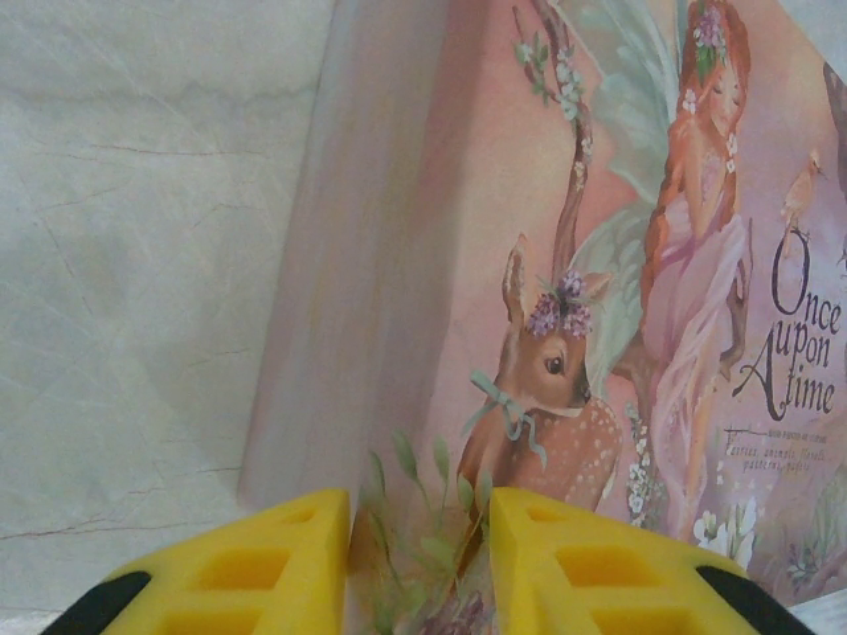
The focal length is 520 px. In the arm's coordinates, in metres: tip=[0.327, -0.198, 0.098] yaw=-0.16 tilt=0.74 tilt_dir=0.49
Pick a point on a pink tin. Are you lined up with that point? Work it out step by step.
Pink tin: at (436, 199)
Spot straight below the gripper: (420, 515)
Offset right in the picture ≈ 0.000 m
Offset up in the picture ≈ 0.056 m
Picture right, in the arm's axes = (cos(yaw), sin(yaw)) = (cos(-0.16), sin(-0.16)) = (0.987, -0.159)
Picture up, in the arm's axes = (-sin(yaw), cos(yaw)) = (0.159, 0.987)
Move = offset right * picture right + offset up * picture up = 0.000 * (0.987, -0.159) + 0.056 * (0.159, 0.987) = (0.009, 0.055) m
Goal = tip + move = (0.327, -0.198) + (0.009, 0.055) = (0.336, -0.143) m
Distance to move = sqrt(0.009^2 + 0.055^2) = 0.056 m
Lined up (within 0.02 m)? 0.056 >= 0.02, so no
